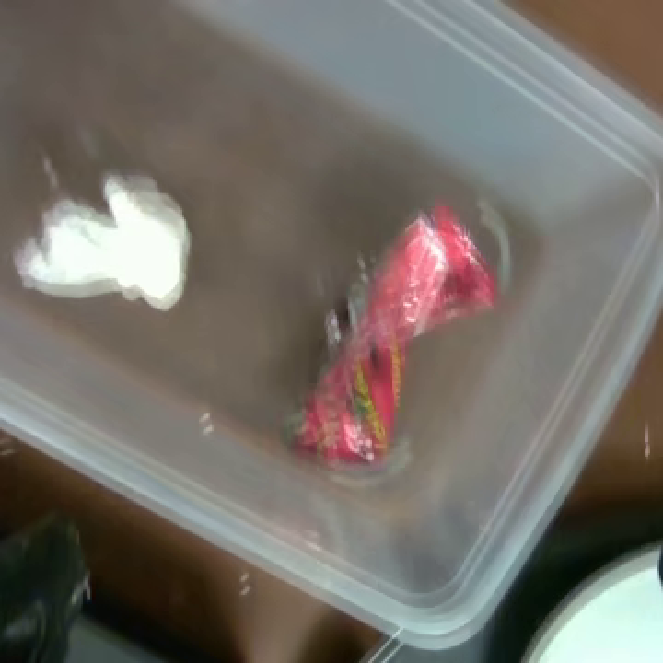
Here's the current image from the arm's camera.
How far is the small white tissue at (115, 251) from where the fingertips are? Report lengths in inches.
7.1
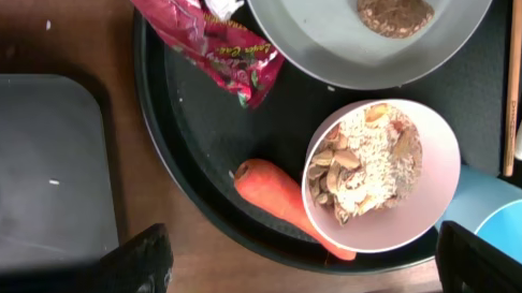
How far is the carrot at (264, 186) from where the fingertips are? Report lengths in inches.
6.2
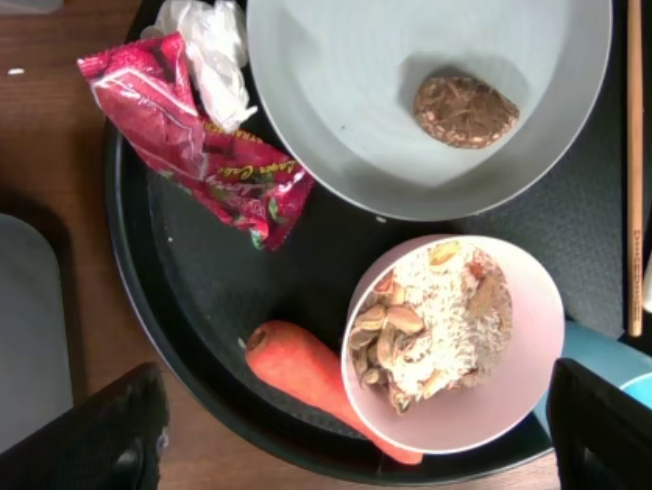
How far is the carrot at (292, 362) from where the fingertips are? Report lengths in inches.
6.7
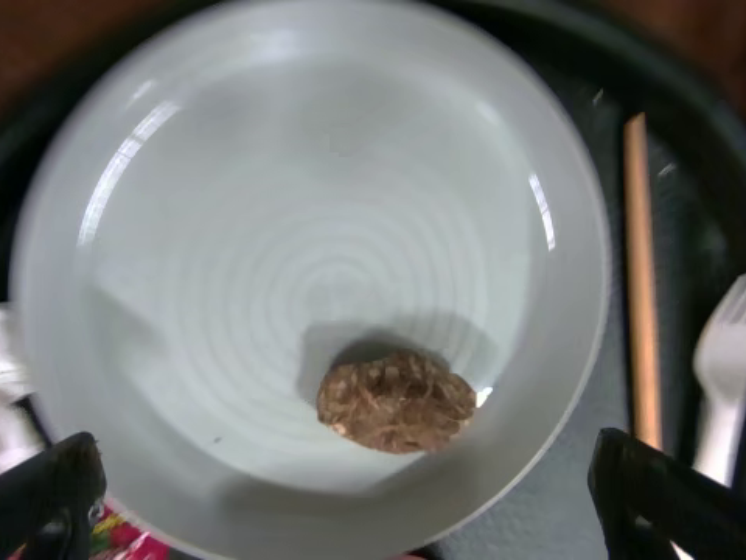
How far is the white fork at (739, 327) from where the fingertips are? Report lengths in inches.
7.7
